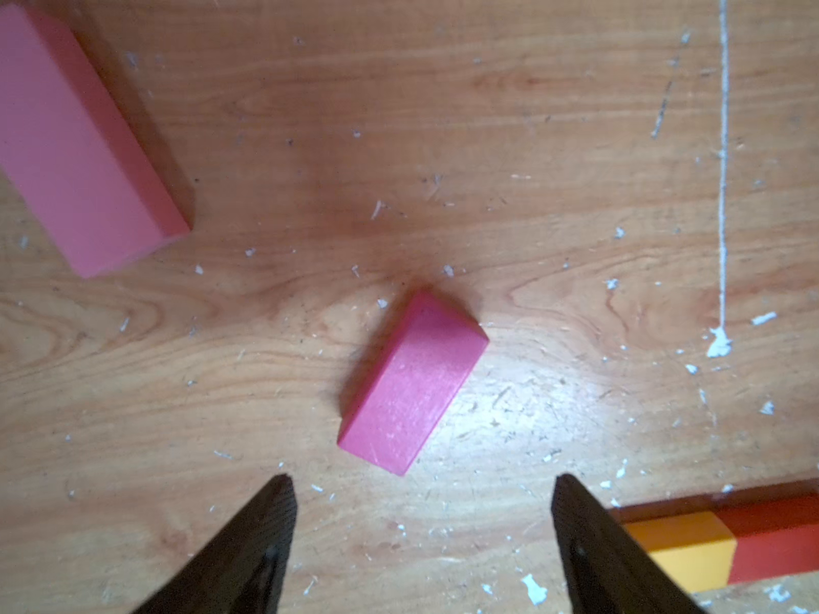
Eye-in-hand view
Question: Where along the depth axis is the longer pink block at (x=59, y=138), counting from the camera? A rough figure will do. Reply in plain English.
Answer: Maybe 4 inches.

Question: How wide should I open the fingers to get around the loose magenta block at (x=412, y=382)? A rough figure will do. Reply in plain English.
Answer: My estimate is 1 inch.

Question: Report the depth value at the loose magenta block at (x=412, y=382). A rough figure will do. Reply in plain English.
Answer: Around 5 inches.

Question: Where along the depth axis is the wooden table at (x=537, y=159), counting from the camera? A rough figure will do. Reply in plain English.
Answer: Roughly 5 inches.

Question: How distant is the wooden table at (x=537, y=159) from the loose magenta block at (x=412, y=382)? A rough figure will do. Reply in plain English.
Answer: ~3 inches

